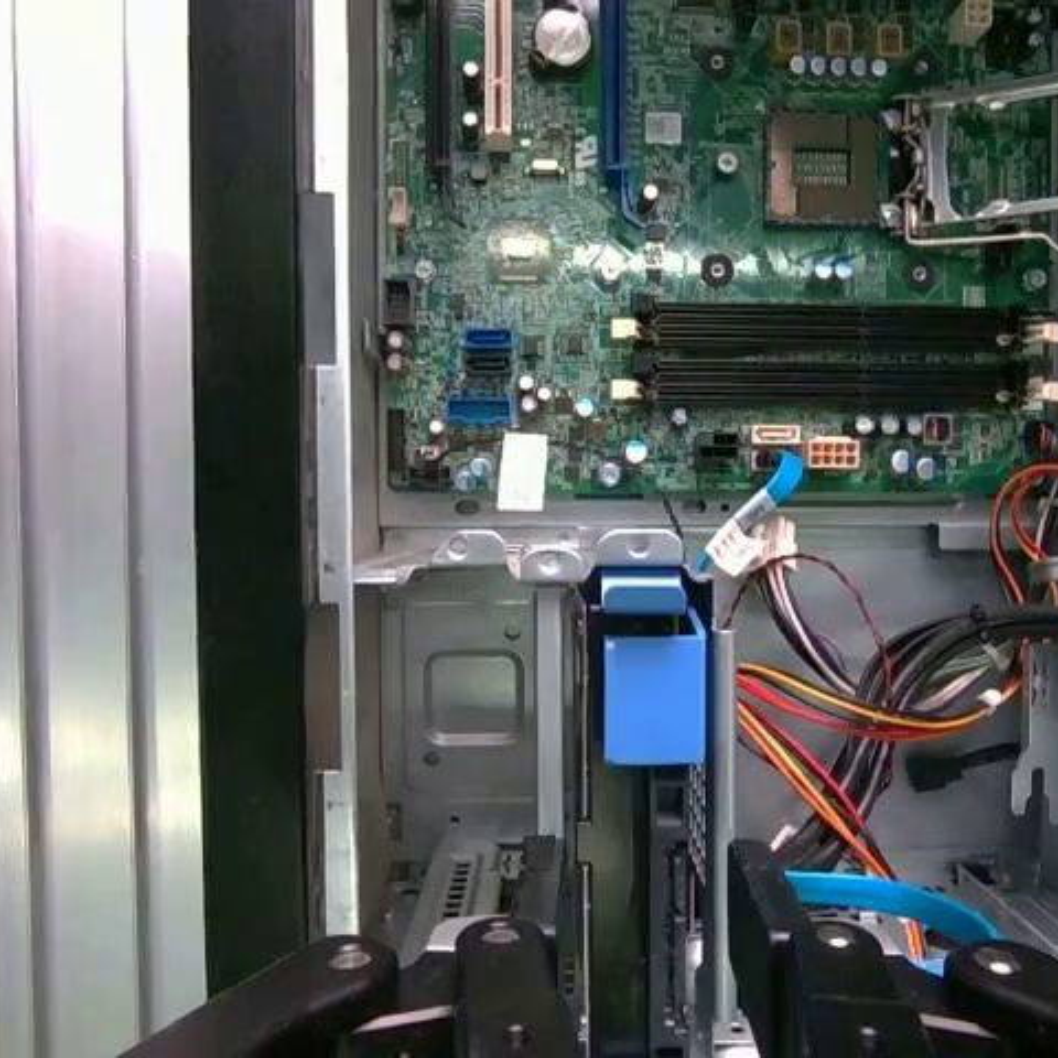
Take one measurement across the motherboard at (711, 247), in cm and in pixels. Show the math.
Actual size ≈ 24.2 cm
Endpoints: (384, 247), (1048, 247)
Apparent size = 1048 - 384 = 664 px
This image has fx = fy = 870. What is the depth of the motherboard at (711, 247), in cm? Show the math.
Distance from the camera = focal length · actual size / apparent size = 870 · 24.2 / 664 = 31.7 cm
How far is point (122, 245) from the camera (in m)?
0.33
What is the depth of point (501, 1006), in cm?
9.2
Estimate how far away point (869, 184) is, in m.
0.32
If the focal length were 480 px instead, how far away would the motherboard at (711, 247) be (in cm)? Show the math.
Distance from the camera = focal length · actual size / apparent size = 480 · 24.2 / 664 = 17.5 cm
